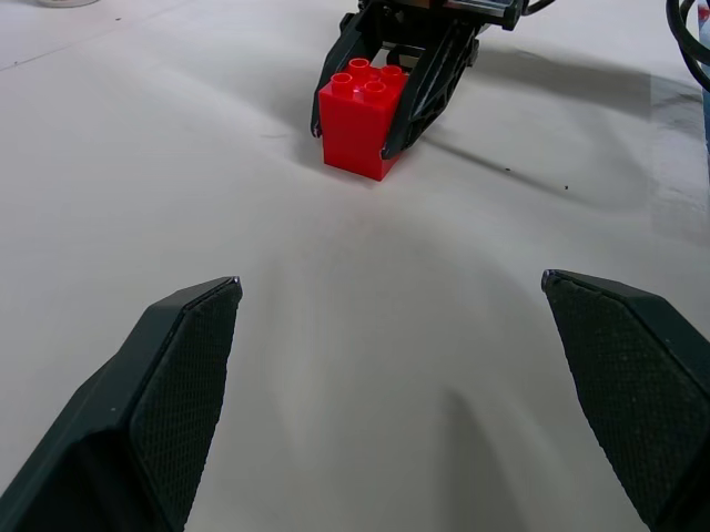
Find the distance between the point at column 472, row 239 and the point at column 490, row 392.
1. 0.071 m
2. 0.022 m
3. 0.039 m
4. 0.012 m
1
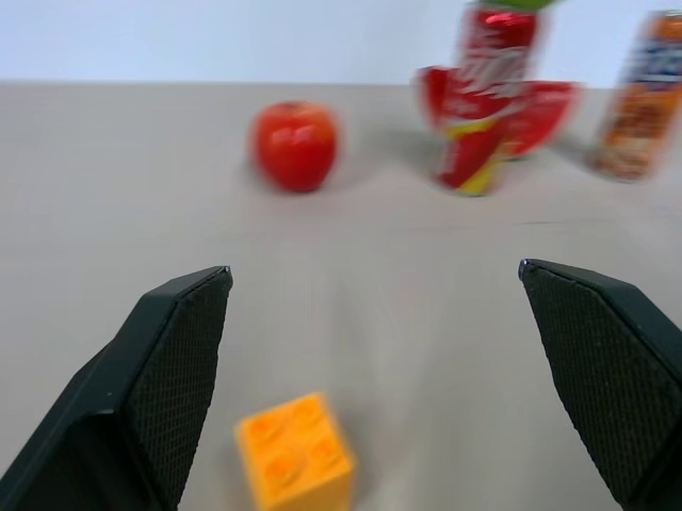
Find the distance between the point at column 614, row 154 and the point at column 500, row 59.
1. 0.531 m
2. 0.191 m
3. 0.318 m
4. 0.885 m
2
